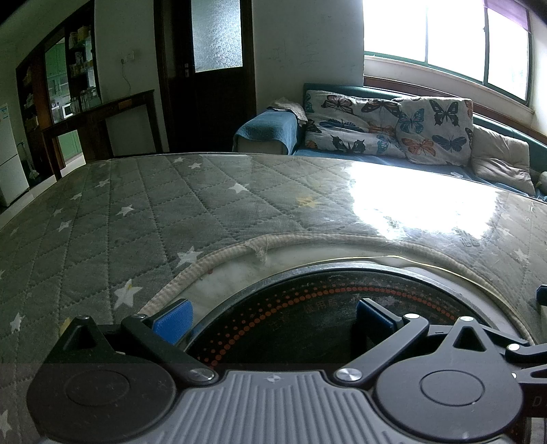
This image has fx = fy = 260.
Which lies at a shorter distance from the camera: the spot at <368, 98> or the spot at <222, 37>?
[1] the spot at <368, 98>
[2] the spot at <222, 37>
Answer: 1
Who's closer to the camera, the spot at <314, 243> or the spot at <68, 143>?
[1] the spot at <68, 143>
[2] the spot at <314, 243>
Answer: 2
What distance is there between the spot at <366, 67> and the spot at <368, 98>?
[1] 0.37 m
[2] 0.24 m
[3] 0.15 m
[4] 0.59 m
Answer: 4
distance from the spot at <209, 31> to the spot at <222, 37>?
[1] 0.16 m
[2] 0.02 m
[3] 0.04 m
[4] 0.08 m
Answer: 1
